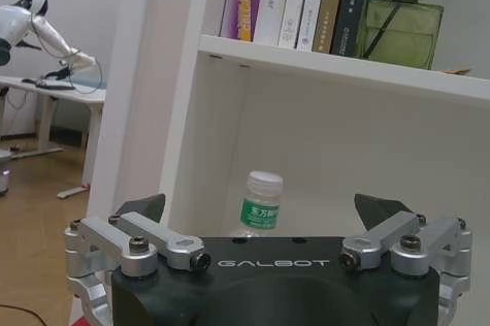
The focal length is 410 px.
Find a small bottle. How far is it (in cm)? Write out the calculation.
Pixel: (260, 210)
Edges: (242, 202), (278, 213)
Size in the image = √((278 − 242)² + (213 − 202)²) = 38 px
Physical size ≈ 4.1 cm
Depth = focal length × physical size / size in the image = 410 × 4.1 / 38 = 44.2 cm
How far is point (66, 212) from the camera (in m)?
2.60
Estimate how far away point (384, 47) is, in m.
0.50
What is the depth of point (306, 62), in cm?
41.2
